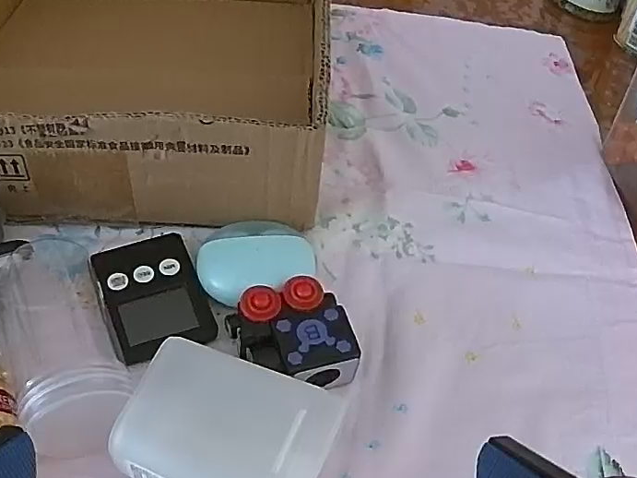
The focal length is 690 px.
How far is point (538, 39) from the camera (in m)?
0.518
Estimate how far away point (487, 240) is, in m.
0.380
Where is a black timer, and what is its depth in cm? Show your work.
Position in the image: (150, 289)
Endpoints: (105, 311), (198, 283)
Apparent span = sqrt((198 - 105)**2 + (311 - 283)**2) = 97 px
Actual span ~ 4.8 cm
Depth = focal length * actual span / apparent span = 690 * 4.8 / 97 = 34.1 cm
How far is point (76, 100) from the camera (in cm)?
42.4
